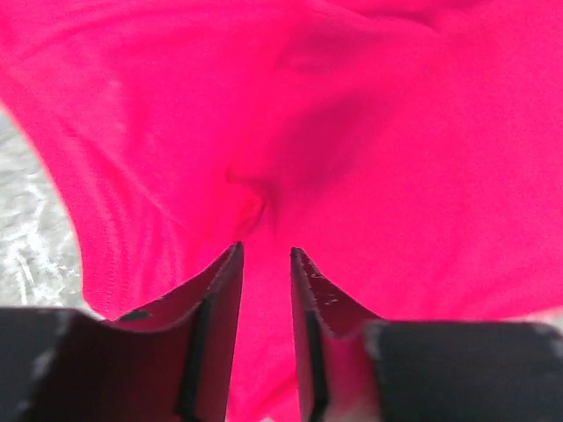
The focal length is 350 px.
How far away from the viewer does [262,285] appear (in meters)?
0.225

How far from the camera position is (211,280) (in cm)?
10.1

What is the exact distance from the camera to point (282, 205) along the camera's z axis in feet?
0.669

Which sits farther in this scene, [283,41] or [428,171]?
[428,171]

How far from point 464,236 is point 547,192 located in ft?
0.191

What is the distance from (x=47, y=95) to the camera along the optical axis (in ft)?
0.559

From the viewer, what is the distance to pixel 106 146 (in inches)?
7.11

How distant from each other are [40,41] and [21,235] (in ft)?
0.360

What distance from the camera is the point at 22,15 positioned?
0.511ft

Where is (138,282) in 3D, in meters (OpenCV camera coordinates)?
(-0.088, 0.043, 0.213)

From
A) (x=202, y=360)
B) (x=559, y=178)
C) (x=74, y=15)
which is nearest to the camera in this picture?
(x=202, y=360)

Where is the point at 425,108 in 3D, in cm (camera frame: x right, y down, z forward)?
(8.1, -5.8, 19.1)

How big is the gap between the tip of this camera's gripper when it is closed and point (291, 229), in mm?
63

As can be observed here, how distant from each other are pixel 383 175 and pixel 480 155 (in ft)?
0.199

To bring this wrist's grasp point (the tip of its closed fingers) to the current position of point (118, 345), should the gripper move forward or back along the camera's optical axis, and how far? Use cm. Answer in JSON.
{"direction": "back", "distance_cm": 10.6}

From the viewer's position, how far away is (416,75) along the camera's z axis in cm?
18.3

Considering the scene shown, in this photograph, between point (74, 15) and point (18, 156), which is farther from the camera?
point (18, 156)

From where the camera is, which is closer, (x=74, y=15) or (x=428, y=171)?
(x=74, y=15)

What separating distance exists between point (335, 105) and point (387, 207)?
7.1 cm

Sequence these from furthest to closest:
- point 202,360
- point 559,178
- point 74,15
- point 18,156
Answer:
point 559,178 → point 18,156 → point 74,15 → point 202,360

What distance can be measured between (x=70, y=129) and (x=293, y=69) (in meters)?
0.119

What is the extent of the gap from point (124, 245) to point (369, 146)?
6.07 inches

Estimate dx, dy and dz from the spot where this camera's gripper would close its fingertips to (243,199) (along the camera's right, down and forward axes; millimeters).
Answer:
(-16, -26, 51)

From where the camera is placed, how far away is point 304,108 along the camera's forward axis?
183mm

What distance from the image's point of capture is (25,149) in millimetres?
182

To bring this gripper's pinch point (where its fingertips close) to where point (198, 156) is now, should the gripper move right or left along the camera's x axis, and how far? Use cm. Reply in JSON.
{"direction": "left", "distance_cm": 3.9}

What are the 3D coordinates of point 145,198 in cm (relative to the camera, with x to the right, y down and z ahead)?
(-7.5, -0.8, 19.2)
